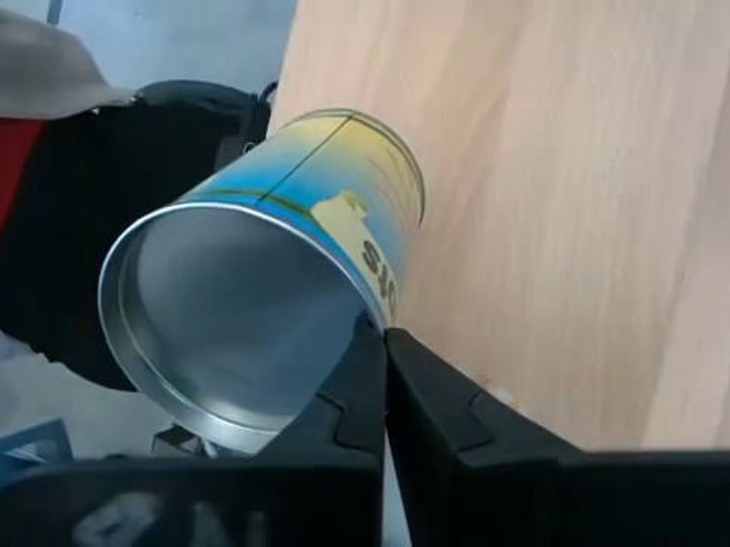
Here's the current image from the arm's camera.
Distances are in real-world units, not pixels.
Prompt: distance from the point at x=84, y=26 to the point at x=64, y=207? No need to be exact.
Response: Approximately 144cm

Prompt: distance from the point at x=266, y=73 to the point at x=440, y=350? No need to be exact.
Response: Approximately 130cm

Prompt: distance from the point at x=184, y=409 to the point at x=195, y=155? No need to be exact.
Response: Approximately 53cm

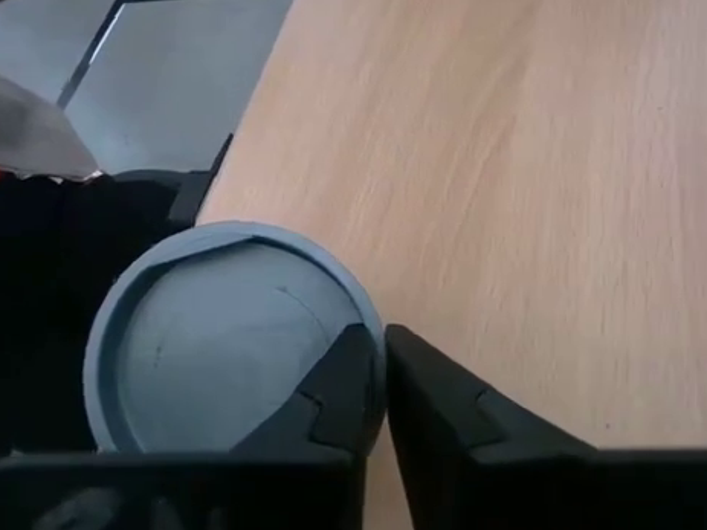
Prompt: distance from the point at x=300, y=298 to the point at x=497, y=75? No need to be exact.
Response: Approximately 13cm

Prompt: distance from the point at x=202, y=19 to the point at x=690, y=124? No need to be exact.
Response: Approximately 197cm

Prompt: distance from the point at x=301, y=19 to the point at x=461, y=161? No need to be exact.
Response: Approximately 12cm

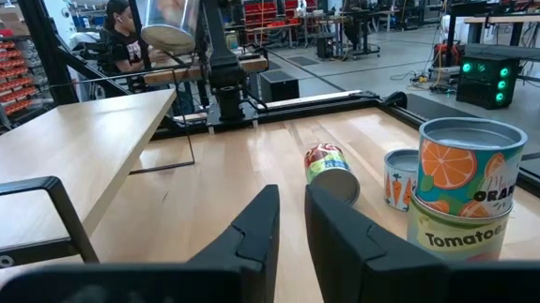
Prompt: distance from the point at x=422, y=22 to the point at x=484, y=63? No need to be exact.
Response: Approximately 240cm

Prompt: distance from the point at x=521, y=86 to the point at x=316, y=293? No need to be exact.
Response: Approximately 432cm

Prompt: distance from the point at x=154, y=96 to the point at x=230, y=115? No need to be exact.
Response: Approximately 28cm

